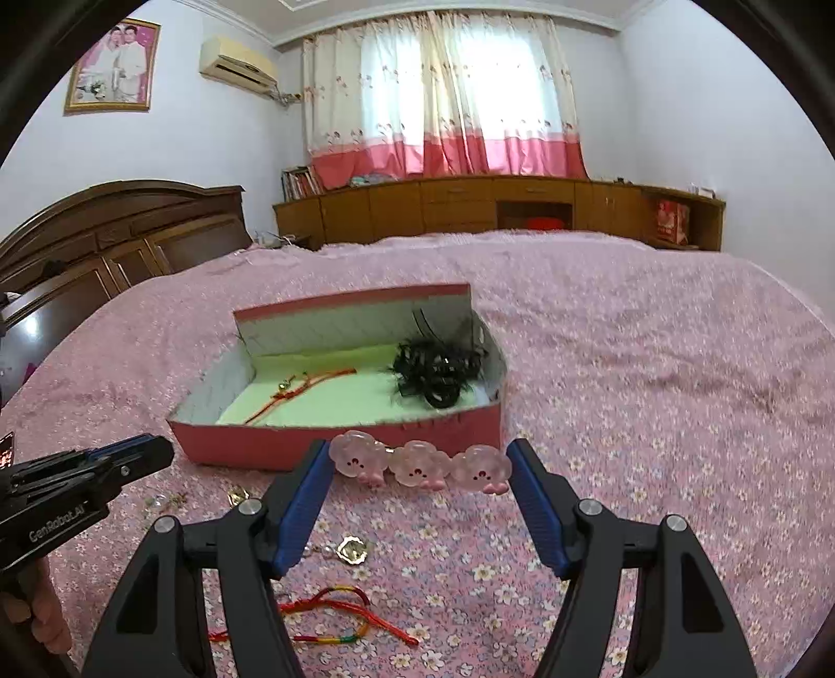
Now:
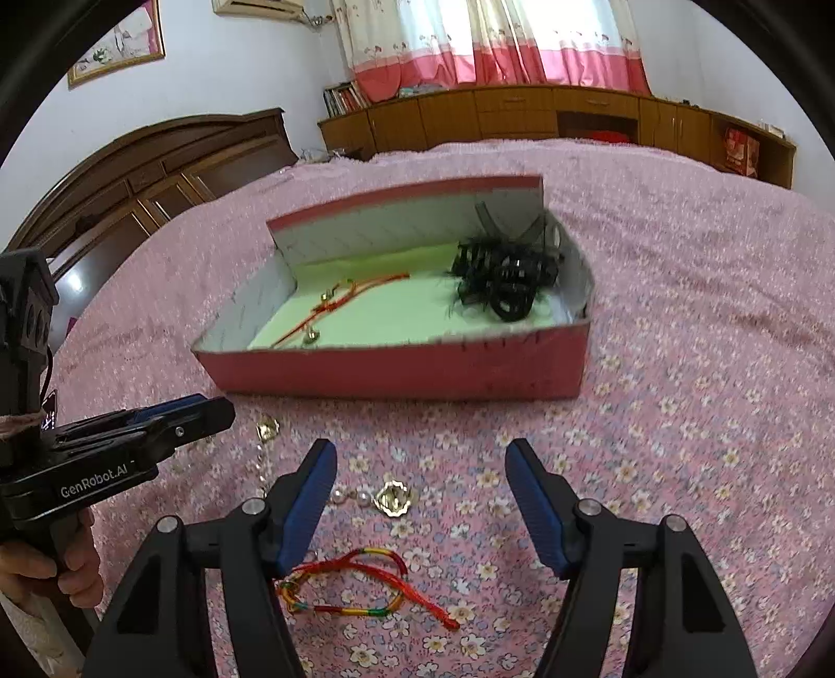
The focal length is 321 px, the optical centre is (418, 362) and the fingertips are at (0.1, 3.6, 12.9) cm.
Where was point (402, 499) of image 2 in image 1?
[360, 550]
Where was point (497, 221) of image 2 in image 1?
[431, 325]
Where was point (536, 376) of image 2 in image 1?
[460, 449]
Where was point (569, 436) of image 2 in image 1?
[491, 495]
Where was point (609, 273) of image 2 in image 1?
[528, 362]
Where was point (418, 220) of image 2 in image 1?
[364, 322]
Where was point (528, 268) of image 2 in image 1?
[457, 364]
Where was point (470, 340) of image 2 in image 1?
[407, 422]
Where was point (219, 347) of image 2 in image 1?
[191, 421]
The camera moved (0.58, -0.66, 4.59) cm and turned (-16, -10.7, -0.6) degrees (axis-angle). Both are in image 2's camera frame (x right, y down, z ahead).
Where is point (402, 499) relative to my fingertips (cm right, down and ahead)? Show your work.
In image 1: (360, 550)
Lens distortion: too large to triangulate
Estimated depth ≈ 15.1 cm
Right of the camera ≈ -0.8 cm
Down from the camera ≈ 6.9 cm
Offset = (right, down, depth) − fingertips = (-0.8, 6.9, 15.1) − (0.1, 3.6, 12.9) = (-0.9, 3.3, 2.2) cm
If I closed now, would that point be between the fingertips? no
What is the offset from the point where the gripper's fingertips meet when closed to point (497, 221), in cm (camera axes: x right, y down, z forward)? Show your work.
In image 1: (431, 325)
Lens distortion: small
Corrected for the turn = (431, 325) rotated by (16, 10.7, 0.6) degrees = (497, 226)
Disparity in y = 226 − 221 = 5 px, too small to triangulate
Estimated depth ≈ 24.9 cm
Right of the camera ≈ 6.6 cm
Down from the camera ≈ -12.0 cm
Offset = (right, down, depth) − fingertips = (6.6, -12.0, 24.9) − (0.1, 3.6, 12.9) = (6.5, -15.6, 12.0) cm
If I closed now, would that point be between the fingertips? no
